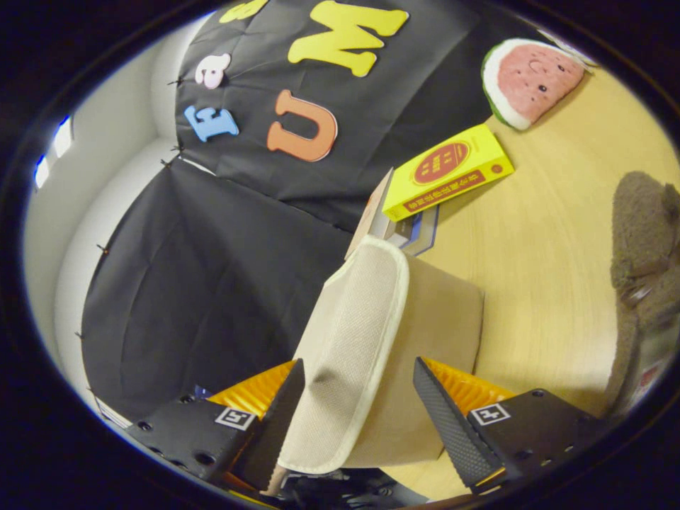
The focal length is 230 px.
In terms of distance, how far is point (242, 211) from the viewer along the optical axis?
1156 mm

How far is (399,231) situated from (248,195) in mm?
1014

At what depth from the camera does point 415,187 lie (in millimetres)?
415

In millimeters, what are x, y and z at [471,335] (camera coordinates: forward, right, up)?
(197, 136, -98)

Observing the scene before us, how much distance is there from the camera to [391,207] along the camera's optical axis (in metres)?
0.450

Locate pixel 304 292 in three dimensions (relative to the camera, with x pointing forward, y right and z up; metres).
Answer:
(1.046, -0.166, -0.201)

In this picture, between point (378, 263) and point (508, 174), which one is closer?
point (378, 263)

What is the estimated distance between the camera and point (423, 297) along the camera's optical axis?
0.188 metres

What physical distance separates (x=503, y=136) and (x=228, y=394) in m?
0.582

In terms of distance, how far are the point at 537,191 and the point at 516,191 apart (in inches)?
1.88

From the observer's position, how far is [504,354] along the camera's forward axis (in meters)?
0.163

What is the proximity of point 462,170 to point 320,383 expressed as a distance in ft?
1.286

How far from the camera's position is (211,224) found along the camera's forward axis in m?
1.134

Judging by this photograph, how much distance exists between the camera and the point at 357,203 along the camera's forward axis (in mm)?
994

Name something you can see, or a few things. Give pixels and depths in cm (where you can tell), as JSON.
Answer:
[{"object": "watermelon-slice plush toy", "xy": [528, 78]}, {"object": "black cloth wall", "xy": [209, 283], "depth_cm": 102.7}, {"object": "yellow carton", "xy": [446, 173], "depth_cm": 35.3}, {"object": "wooden table", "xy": [542, 241], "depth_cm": 18.0}, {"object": "beige fabric storage box", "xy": [442, 333], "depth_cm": 18.2}, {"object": "brown fuzzy shoe", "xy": [648, 241]}]

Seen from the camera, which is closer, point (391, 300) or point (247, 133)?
point (391, 300)

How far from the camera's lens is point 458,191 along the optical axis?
352mm

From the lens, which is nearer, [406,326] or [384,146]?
[406,326]
